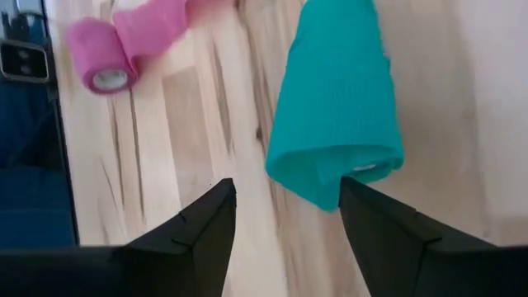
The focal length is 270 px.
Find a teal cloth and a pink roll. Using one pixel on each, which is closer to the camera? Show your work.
Teal cloth: at (336, 137), depth ~ 10.0 cm
Pink roll: at (109, 46), depth ~ 23.2 cm
Depths: 10.0 < 23.2
Closer to the camera: teal cloth
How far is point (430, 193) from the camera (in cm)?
13.9
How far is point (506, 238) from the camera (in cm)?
12.4
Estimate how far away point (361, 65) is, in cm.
11.1
